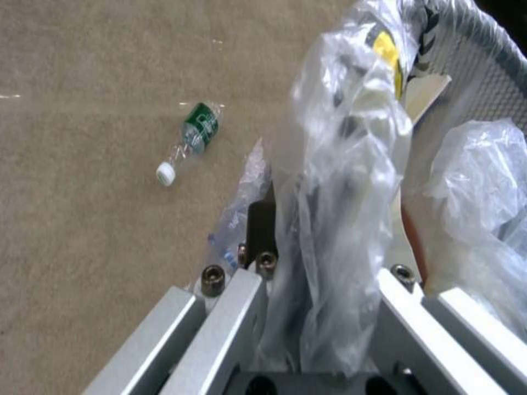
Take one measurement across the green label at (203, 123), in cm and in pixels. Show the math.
Real size ≈ 4.6 cm
Opposite edges: (197, 129), (214, 114)
Size in the image = sqrt((214 - 197)^2 + (129 - 114)^2) = 23 px
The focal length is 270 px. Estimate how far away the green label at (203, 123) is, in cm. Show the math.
Distance = focal length * real size / size in the image = 270 * 4.6 / 23 = 54.0 cm
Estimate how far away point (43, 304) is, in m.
0.377
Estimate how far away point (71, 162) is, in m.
0.455
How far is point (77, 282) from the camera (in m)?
0.401
